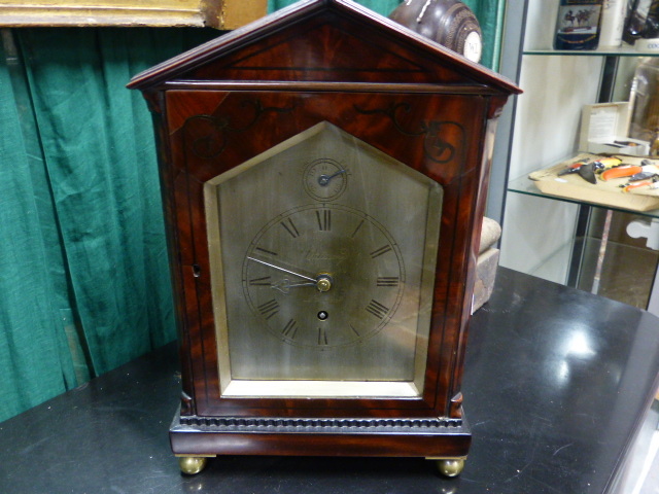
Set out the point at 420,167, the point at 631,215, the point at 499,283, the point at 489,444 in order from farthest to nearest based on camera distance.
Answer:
the point at 631,215, the point at 499,283, the point at 489,444, the point at 420,167

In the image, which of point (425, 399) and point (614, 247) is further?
point (614, 247)

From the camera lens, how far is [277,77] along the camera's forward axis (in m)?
0.55

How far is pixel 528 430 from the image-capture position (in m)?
0.79

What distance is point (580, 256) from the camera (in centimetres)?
182

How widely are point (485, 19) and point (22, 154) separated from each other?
1088 mm

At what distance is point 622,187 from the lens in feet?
4.46

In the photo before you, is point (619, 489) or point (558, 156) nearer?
point (619, 489)

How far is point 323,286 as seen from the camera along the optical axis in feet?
2.15

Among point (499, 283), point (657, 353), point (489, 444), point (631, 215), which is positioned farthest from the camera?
point (631, 215)

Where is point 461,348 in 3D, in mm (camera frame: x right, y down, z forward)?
(163, 125, 679)

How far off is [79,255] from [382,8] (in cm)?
77

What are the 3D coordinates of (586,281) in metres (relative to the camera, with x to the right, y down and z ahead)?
(0.85, 0.11, 1.82)

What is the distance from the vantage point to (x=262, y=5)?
91cm

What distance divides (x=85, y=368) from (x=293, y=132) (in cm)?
62

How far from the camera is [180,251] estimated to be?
2.04ft

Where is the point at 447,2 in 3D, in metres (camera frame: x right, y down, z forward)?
(0.17, -0.35, 0.79)

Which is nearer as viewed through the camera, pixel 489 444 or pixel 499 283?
pixel 489 444

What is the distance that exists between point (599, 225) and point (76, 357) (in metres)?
1.47

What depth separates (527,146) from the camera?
5.06 ft

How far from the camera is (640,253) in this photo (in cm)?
167

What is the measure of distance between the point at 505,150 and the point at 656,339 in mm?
603

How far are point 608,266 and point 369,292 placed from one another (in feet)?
4.56
